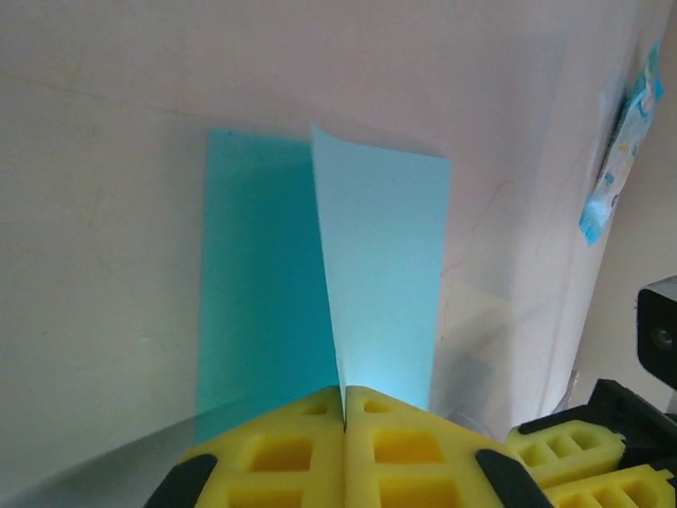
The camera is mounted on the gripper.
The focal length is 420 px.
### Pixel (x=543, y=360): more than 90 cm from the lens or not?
no

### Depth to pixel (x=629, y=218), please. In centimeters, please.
56.1 cm

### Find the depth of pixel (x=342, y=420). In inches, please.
2.9 in

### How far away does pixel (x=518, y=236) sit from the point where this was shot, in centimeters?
24.0 cm

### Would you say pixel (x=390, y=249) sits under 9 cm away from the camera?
no

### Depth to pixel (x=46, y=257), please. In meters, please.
0.063 m

